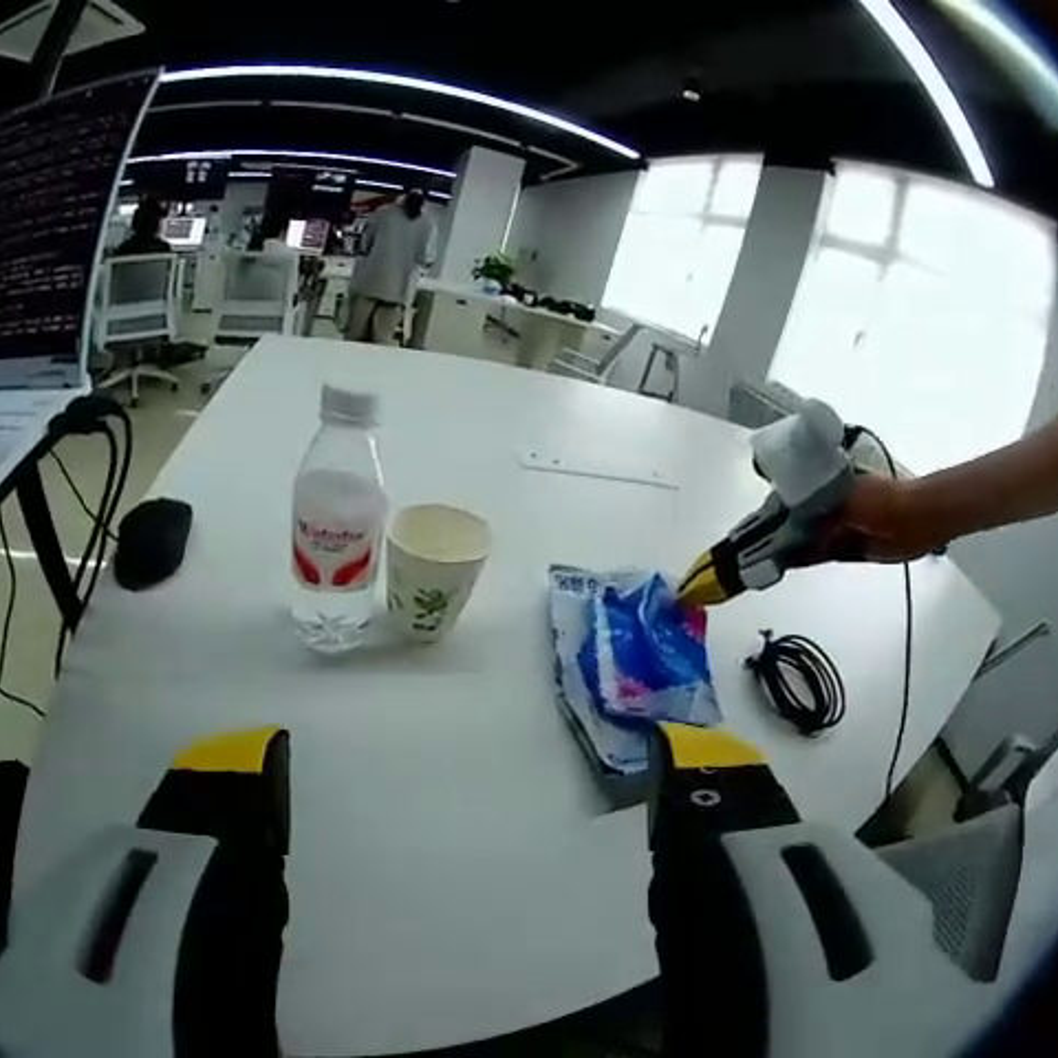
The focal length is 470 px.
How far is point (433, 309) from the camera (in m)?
3.02
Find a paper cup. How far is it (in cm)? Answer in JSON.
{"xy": [439, 545], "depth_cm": 32.0}
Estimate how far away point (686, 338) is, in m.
3.23
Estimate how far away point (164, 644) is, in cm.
26.1
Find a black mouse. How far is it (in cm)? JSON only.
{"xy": [155, 530], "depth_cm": 31.1}
